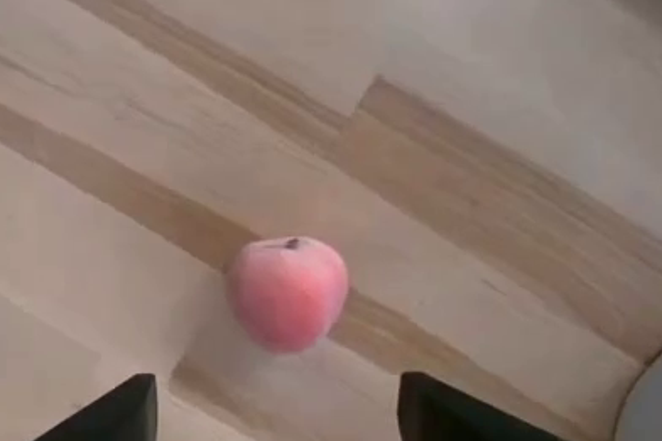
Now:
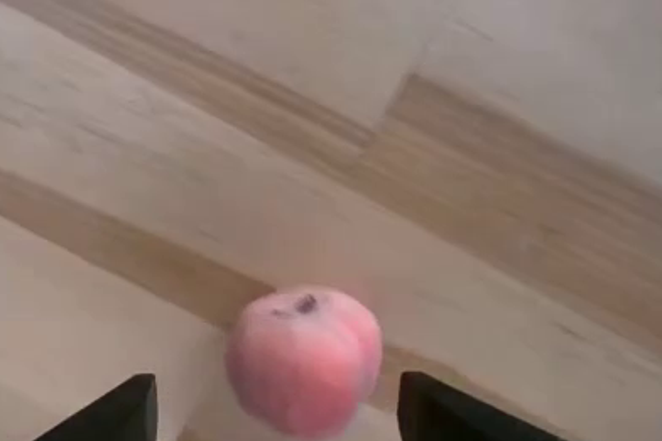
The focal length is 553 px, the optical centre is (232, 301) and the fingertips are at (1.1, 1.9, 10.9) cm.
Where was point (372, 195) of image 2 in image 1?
[344, 167]
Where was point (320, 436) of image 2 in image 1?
[298, 355]
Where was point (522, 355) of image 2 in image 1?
[455, 303]
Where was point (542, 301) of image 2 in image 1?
[469, 259]
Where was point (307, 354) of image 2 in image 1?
[293, 279]
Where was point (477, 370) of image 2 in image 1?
[421, 315]
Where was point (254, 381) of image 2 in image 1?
[249, 298]
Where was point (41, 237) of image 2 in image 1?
[79, 188]
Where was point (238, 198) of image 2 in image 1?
[241, 164]
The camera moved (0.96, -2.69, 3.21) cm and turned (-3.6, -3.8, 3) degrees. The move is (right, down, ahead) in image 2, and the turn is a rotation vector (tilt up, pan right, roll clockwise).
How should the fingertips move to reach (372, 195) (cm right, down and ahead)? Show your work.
Same point in image 1: (344, 167)
Lens distortion: small
Without the rotation = (344, 167) rotated by (3.6, 3.8, -3) degrees = (377, 120)
Shift in y = 120 - 195 = -75 px
Pixels from centre = 120 - 301 = -181 px
Depth = (focal length × move down - pixels from centre × move ahead) / shift = (553 × (-2.69) - (-181) × 3.21) / (-75) = (-1487.57 - (-581.01)) / (-75) = -906.56 / (-75) = 12.1 cm
Right of the camera = (x - centre x) × depth / focal length = (372 - 232) × 12.1 / 553 = 3.1 cm
Down from the camera = (y - centre y) × depth / focal length = (195 - 301) × 12.1 / 553 = -2.3 cm
Offset = (right, down, depth) - fingertips = (3.1, -2.3, 12.1) - (1.1, 1.9, 10.9) = (2.0, -4.2, 1.2) cm
Between the fingers? no
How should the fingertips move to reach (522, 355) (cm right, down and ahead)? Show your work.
Same point in image 1: (455, 303)
Lens distortion: small
Without the rotation = (455, 303) rotated by (3.6, 3.8, -3) degrees = (498, 255)
Shift in y = 255 - 355 = -100 px
Pixels from centre = 255 - 301 = -46 px
Depth = (focal length × move down - pixels from centre × move ahead) / shift = (553 × (-2.69) - (-46) × 3.21) / (-100) = (-1487.57 - (-147.66)) / (-100) = -1339.91 / (-100) = 13.4 cm
Right of the camera = (x - centre x) × depth / focal length = (522 - 232) × 13.4 / 553 = 7.0 cm
Down from the camera = (y - centre y) × depth / focal length = (355 - 301) × 13.4 / 553 = 1.3 cm
Offset = (right, down, depth) - fingertips = (7.0, 1.3, 13.4) - (1.1, 1.9, 10.9) = (5.9, -0.6, 2.5) cm
Between the fingers? no
